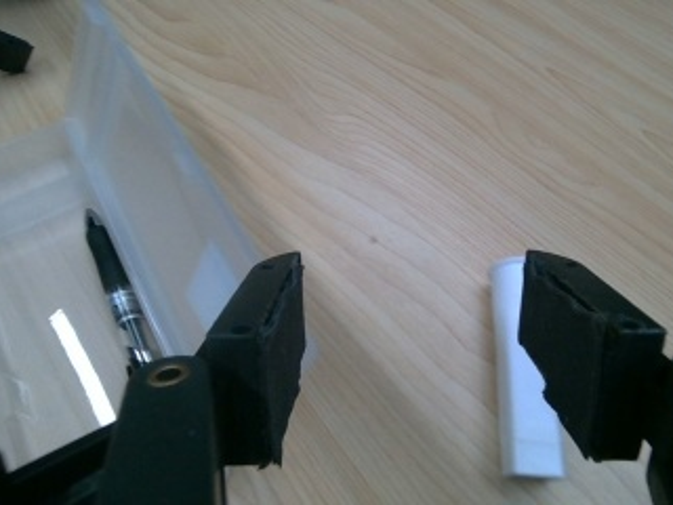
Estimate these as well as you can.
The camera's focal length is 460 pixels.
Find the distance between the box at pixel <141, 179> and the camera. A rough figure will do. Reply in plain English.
It's roughly 26 centimeters from the lens.
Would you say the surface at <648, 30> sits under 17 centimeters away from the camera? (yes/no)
no
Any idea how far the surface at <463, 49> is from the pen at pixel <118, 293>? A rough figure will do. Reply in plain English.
roughly 27 centimeters
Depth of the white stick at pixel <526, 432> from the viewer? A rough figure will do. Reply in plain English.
Somewhere near 16 centimeters.
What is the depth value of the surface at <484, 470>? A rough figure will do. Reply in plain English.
I'd estimate 18 centimeters.
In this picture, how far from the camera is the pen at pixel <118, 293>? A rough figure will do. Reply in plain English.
The pen at pixel <118, 293> sits about 21 centimeters away.
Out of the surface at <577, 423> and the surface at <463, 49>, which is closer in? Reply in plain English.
The surface at <577, 423> is closest.
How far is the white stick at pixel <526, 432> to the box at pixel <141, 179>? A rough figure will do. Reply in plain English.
Just about 23 centimeters.
